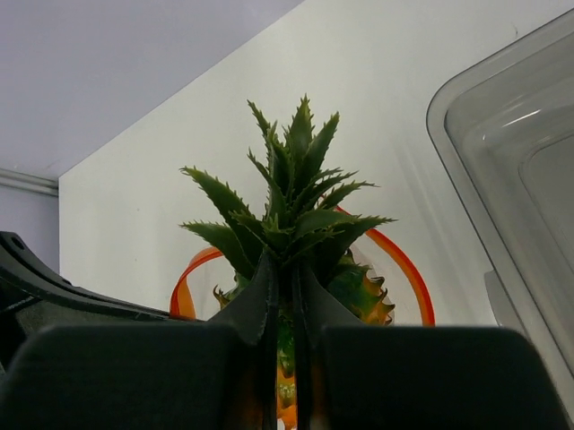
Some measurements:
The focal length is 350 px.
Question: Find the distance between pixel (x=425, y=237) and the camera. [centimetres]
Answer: 37.8 cm

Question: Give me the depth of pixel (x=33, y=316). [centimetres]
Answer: 15.0 cm

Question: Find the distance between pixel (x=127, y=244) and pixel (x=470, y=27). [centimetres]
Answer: 61.3 cm

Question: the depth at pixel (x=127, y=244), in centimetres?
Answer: 63.5 cm

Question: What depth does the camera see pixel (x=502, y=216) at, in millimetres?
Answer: 345 mm

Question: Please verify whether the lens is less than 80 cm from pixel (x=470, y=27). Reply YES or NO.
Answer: YES

